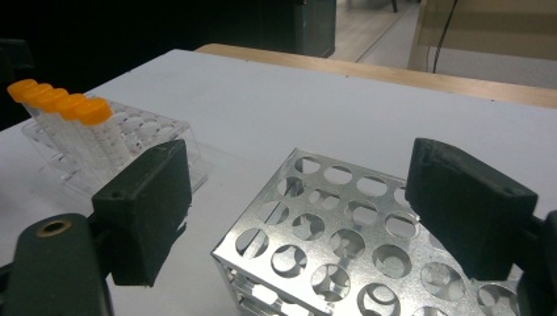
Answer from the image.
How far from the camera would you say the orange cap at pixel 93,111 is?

19.4 centimeters

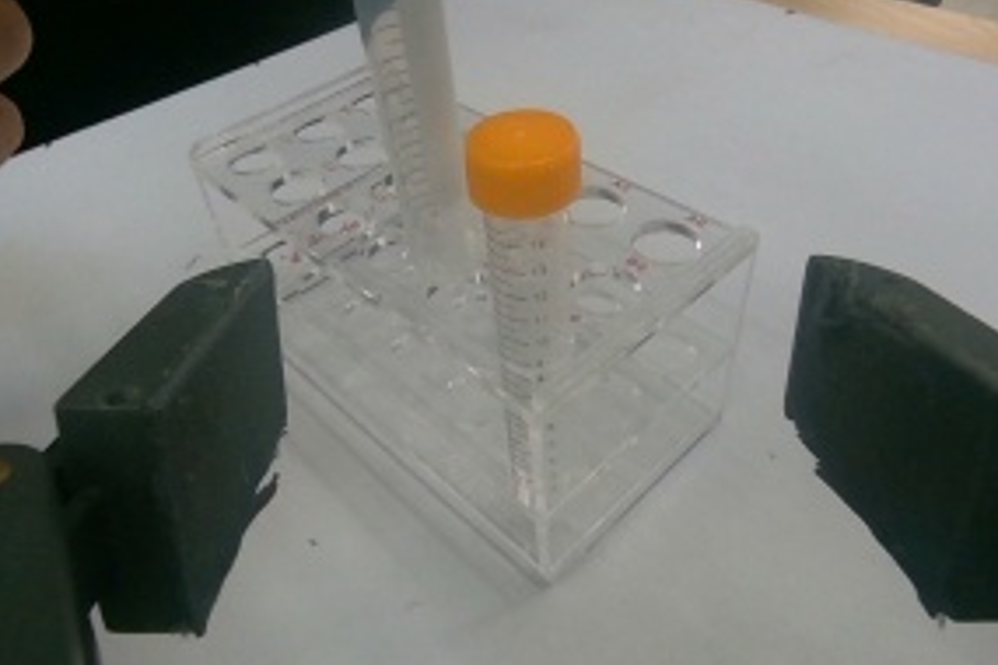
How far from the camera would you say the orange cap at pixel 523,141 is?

13.3 centimeters

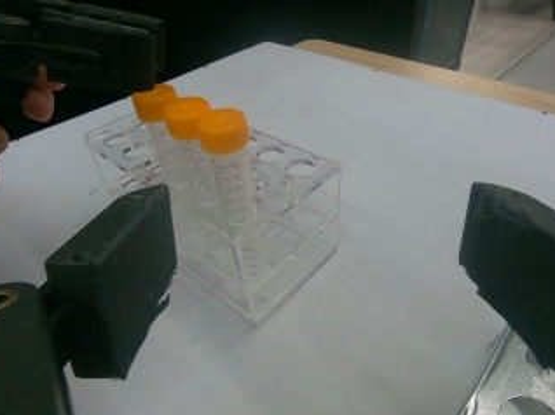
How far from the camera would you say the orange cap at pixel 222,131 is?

15.1 centimeters

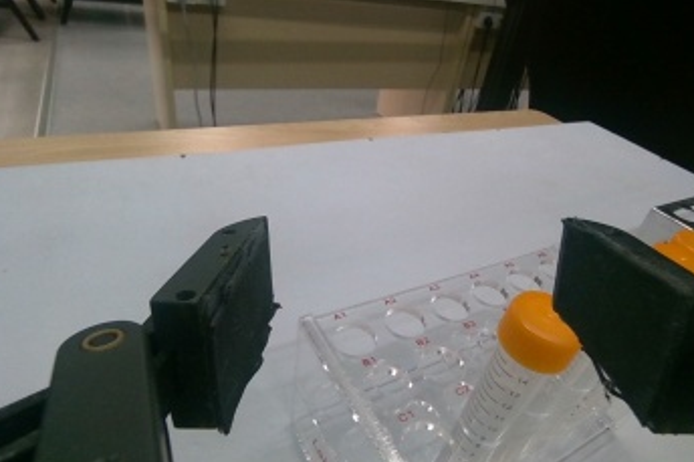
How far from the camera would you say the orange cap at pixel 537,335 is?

10.6 centimeters

